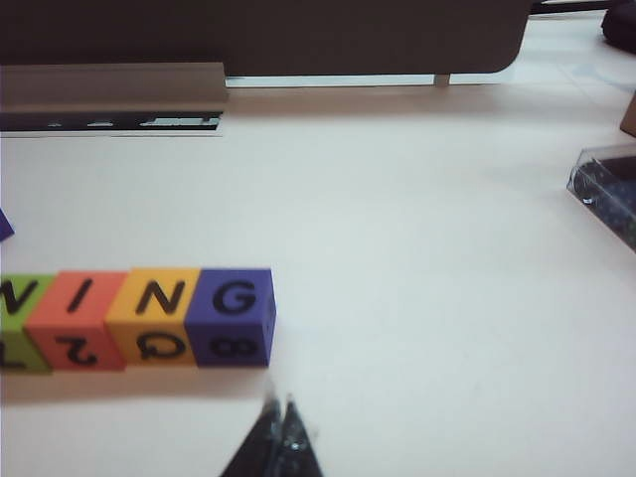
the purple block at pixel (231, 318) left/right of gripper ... Left
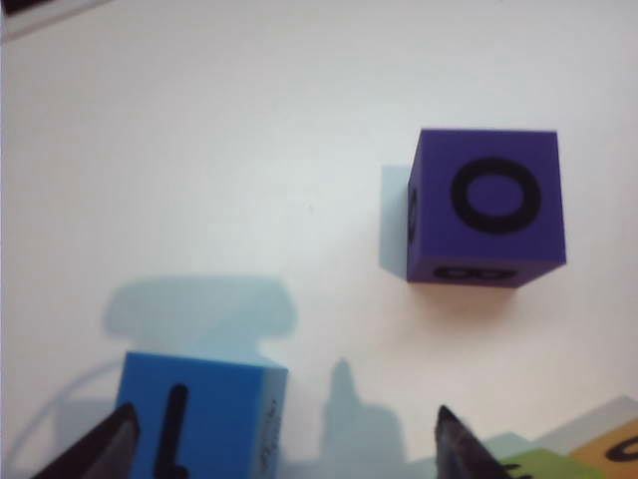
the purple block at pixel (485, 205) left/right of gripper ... Right
